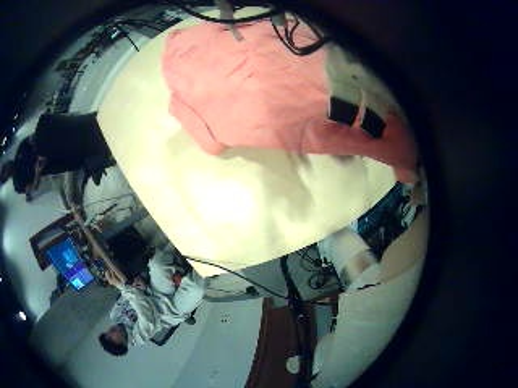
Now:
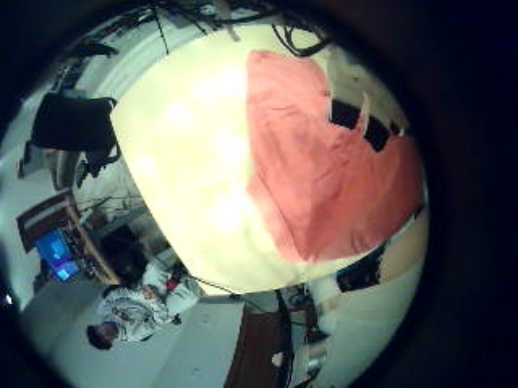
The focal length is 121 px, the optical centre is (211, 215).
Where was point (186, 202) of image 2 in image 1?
[157, 164]
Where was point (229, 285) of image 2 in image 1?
[224, 260]
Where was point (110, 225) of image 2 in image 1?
[116, 225]
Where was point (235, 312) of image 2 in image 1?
[255, 309]
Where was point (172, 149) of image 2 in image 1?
[140, 122]
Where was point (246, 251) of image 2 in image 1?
[226, 204]
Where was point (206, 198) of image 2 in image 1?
[171, 152]
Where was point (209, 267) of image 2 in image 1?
[194, 237]
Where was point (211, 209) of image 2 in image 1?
[177, 162]
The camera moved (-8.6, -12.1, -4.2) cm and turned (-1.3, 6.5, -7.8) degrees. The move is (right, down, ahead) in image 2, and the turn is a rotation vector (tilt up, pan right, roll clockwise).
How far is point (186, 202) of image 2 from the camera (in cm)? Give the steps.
In image 1: (157, 164)
Lens distortion: too large to triangulate
Depth by eye ~ 29.5 cm
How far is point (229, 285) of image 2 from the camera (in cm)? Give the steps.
In image 1: (224, 260)
Lens distortion: too large to triangulate
Depth by eye ~ 37.6 cm
